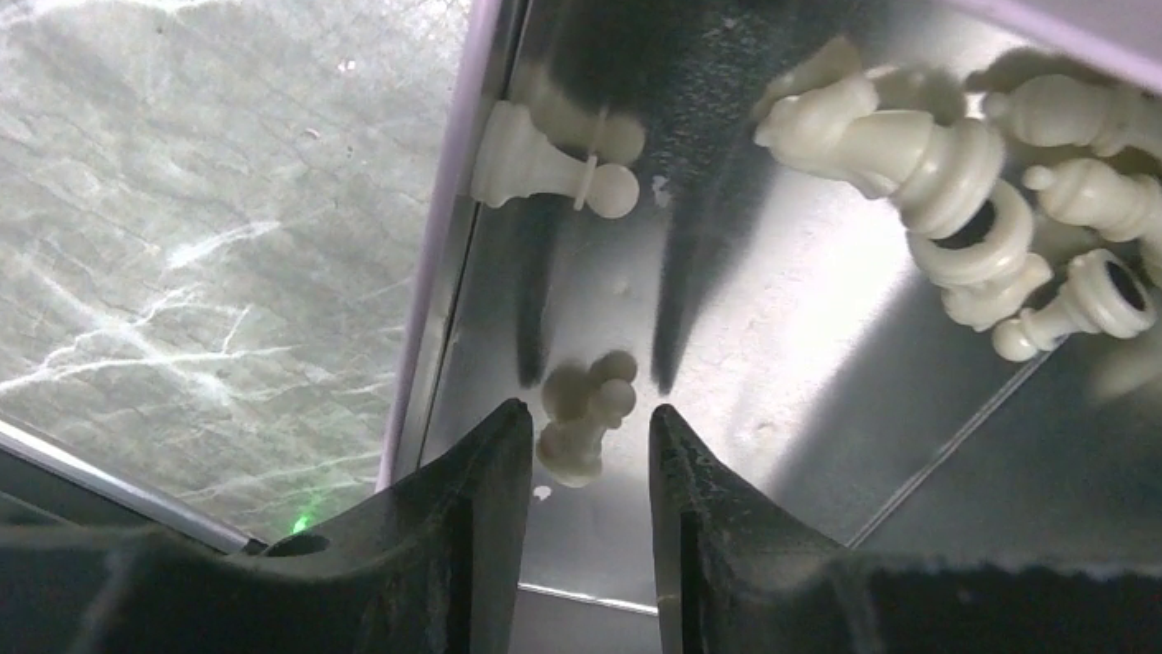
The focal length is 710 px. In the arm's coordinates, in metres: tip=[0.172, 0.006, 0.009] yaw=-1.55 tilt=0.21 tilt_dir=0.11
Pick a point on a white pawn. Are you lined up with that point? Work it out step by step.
White pawn: at (1101, 303)
Going straight down, the gripper lands at: (589, 405)
Gap right in the image ≈ 0.086 m
Gap up in the image ≈ 0.038 m
Image right, in the arm's axes = (cos(yaw), sin(yaw)) = (cos(-1.55), sin(-1.55)) = (0.021, -1.000)
Image up, in the arm's axes = (-sin(yaw), cos(yaw)) = (1.000, 0.021)
Move = gap right × image right + gap up × image up = 0.086 × (0.021, -1.000) + 0.038 × (1.000, 0.021) = (0.040, -0.085) m
Target = tip + move = (0.172, 0.006) + (0.040, -0.085) = (0.212, -0.079) m
Length of the move = √(0.040² + (-0.085)²) = 0.094 m
Lined up (within 0.02 m)? 0.094 ≥ 0.02, so no
